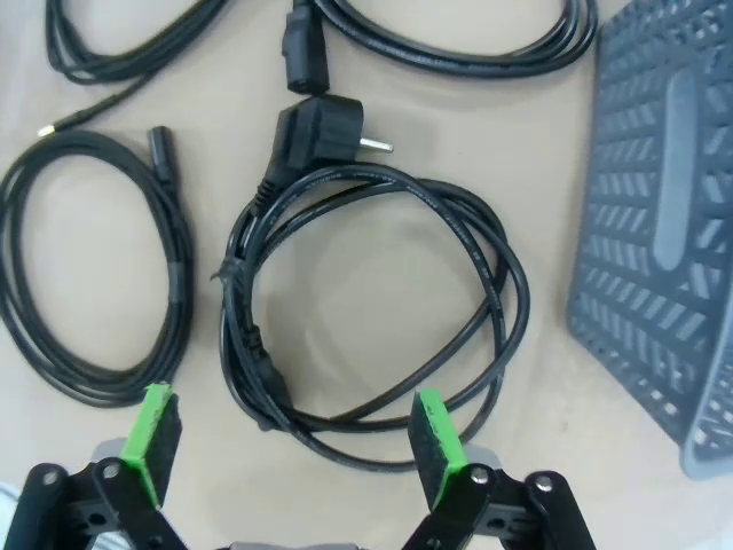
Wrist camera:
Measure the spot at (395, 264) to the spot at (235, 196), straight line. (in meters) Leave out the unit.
0.093
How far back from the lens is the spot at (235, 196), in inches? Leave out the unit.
8.3
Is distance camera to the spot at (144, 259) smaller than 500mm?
Yes
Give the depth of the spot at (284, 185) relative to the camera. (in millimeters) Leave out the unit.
186
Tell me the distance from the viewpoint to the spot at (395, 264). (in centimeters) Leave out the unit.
21.9
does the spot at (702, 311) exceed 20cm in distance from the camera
No
